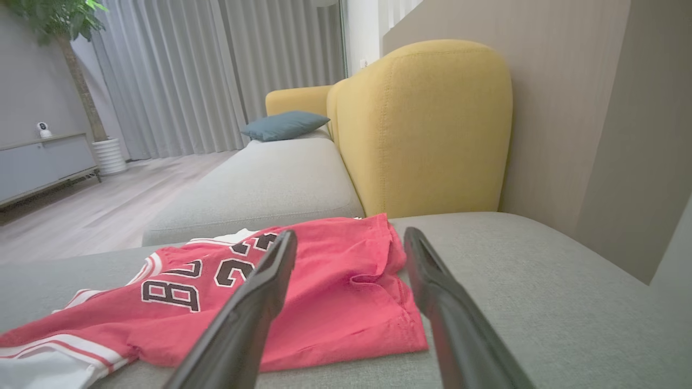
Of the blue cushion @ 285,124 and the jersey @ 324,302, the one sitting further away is the blue cushion.
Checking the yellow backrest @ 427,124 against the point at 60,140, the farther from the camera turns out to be the point at 60,140.
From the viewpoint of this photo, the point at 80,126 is 2744 mm away.
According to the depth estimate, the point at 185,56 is 3153 mm from the camera.
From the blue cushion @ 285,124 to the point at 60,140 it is 2123 mm.
